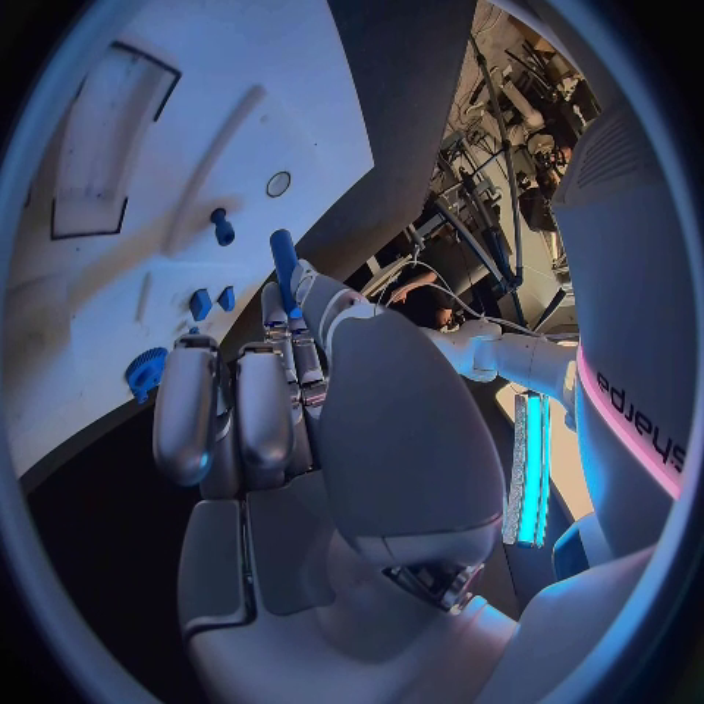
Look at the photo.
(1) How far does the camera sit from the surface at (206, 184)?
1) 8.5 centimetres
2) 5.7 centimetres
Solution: 1
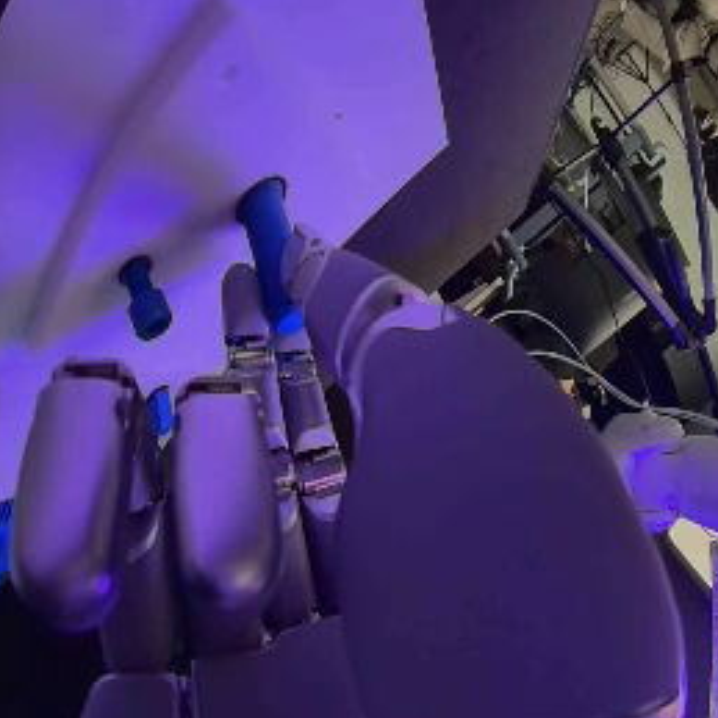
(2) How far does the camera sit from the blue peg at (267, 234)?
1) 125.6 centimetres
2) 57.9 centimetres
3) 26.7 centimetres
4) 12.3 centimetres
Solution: 4
